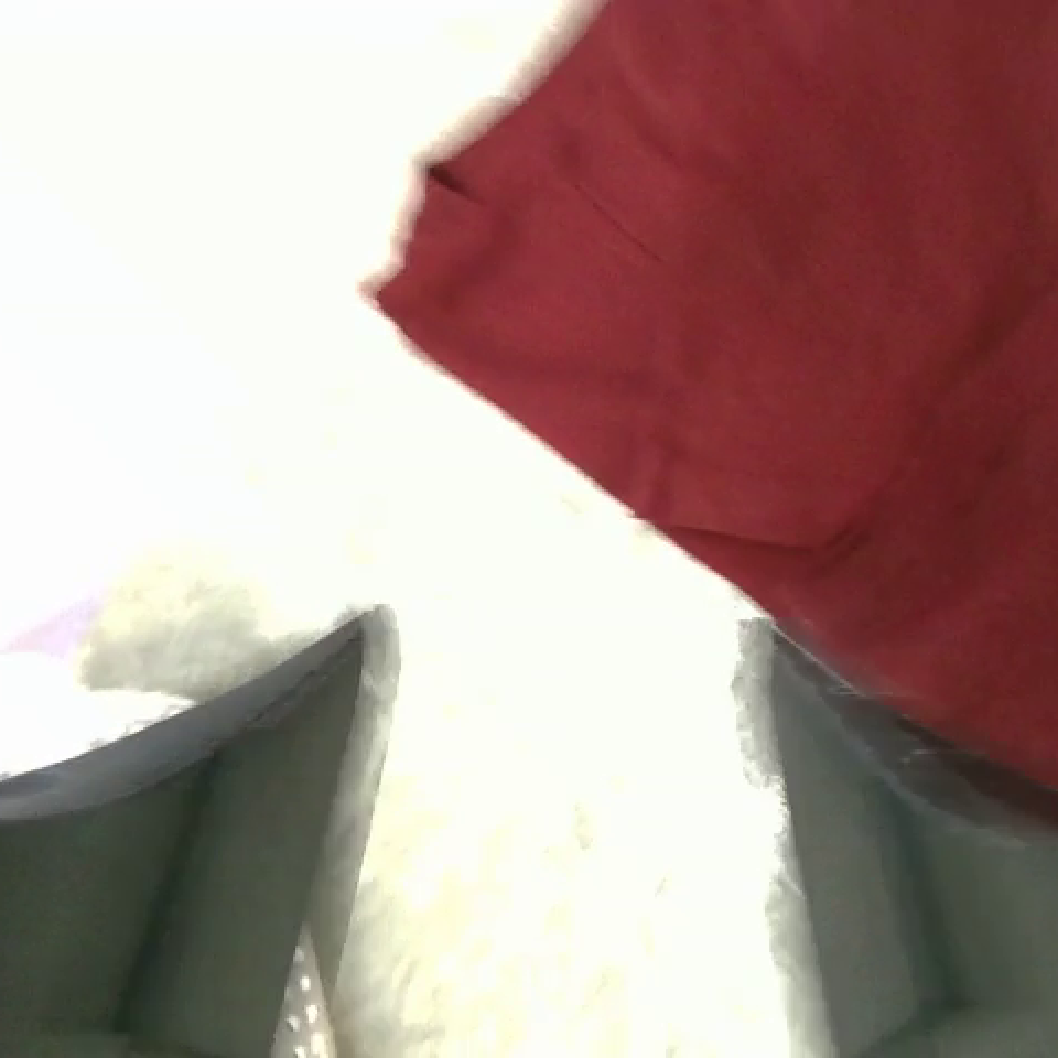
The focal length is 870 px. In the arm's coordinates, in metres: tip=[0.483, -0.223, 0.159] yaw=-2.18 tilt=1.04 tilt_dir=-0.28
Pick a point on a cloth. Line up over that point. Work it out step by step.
Cloth: at (907, 298)
Where the gripper would land: (794, 624)
Error right in the image ≈ 0.037 m
Error up in the image ≈ 0.096 m
Image right, in the arm's axes = (cos(yaw), sin(yaw)) = (cos(-2.18), sin(-2.18)) = (-0.572, -0.820)
Image up, in the arm's axes = (-sin(yaw), cos(yaw)) = (0.820, -0.572)
Move = error right × image right + error up × image up = 0.037 × (-0.572, -0.820) + 0.096 × (0.820, -0.572) = (0.058, -0.085) m
Target = tip + move = (0.483, -0.223) + (0.058, -0.085) = (0.541, -0.308) m
Length of the move = √(0.058² + (-0.085)²) = 0.103 m
Lined up to begin with (within 0.02 m)? 0.103 ≥ 0.02, so no
